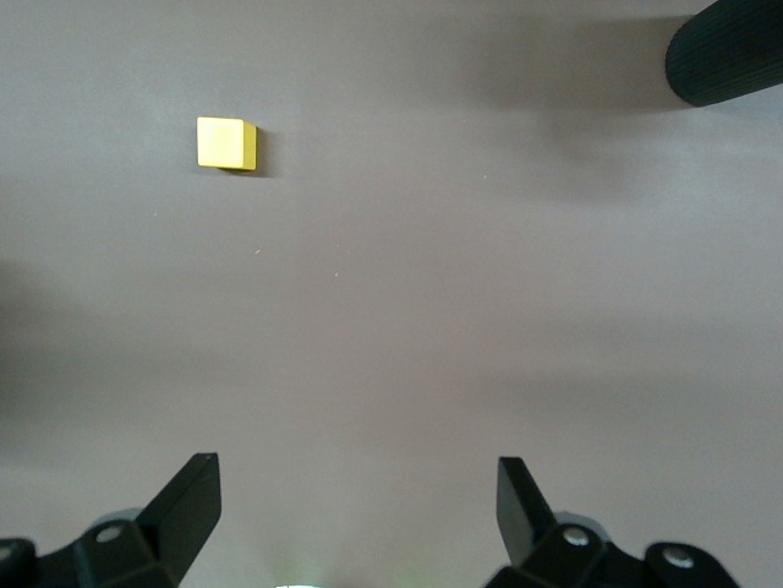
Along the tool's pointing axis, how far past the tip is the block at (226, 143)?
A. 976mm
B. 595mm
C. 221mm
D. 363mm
D
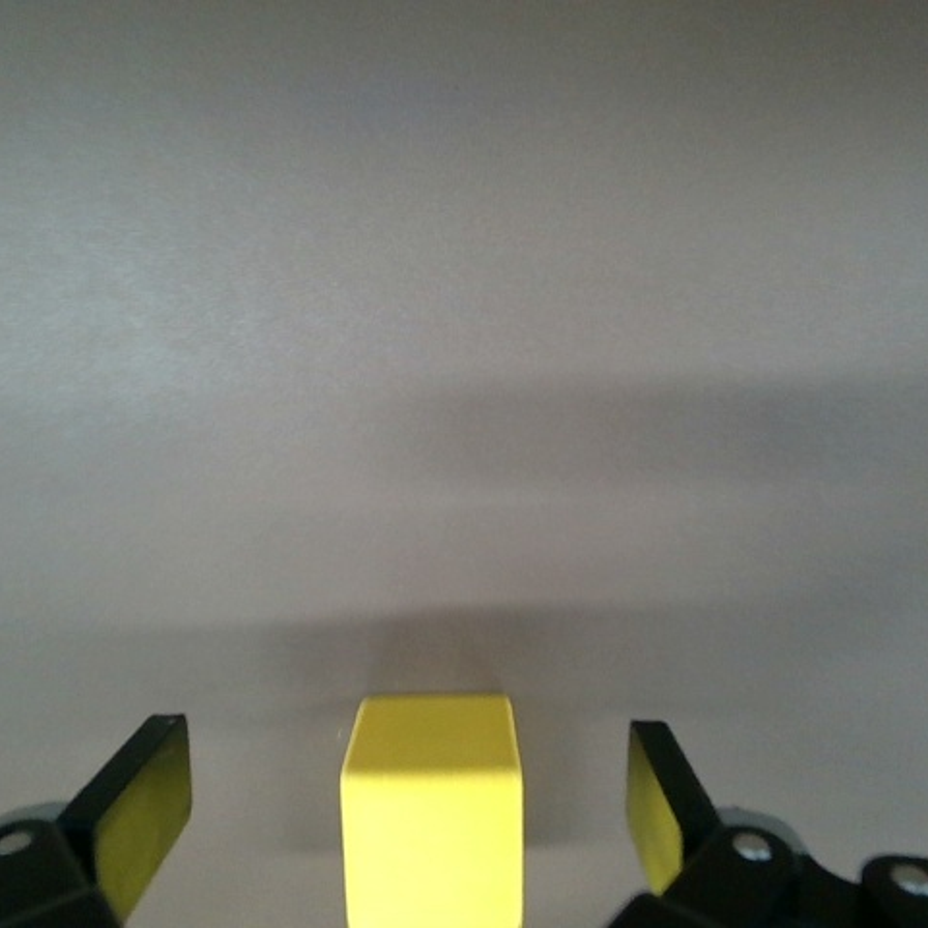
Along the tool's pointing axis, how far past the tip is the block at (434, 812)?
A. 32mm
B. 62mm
A
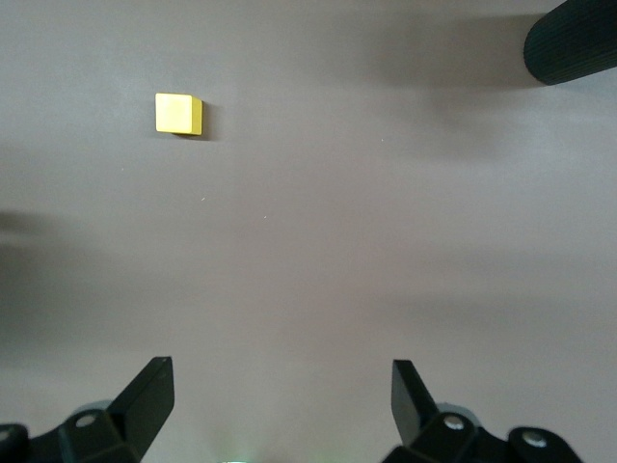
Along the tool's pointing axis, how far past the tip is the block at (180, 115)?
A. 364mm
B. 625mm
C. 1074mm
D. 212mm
A
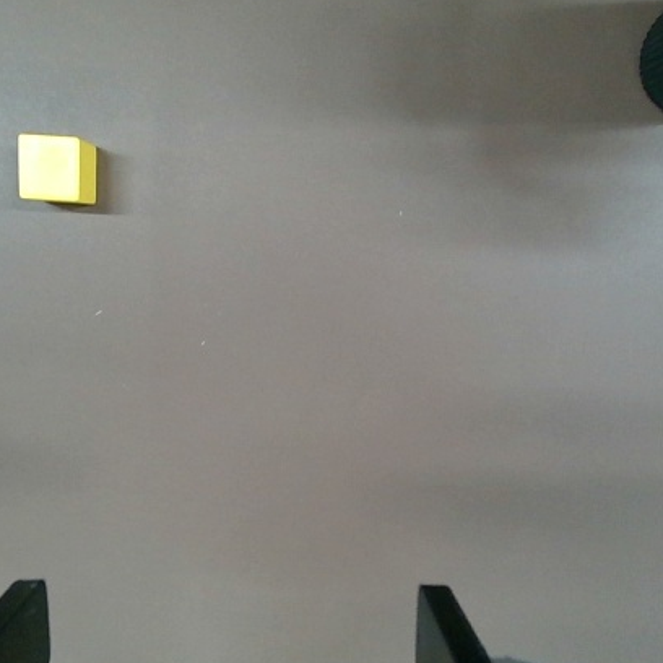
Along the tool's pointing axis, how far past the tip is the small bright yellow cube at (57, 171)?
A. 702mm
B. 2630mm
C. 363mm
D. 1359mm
C
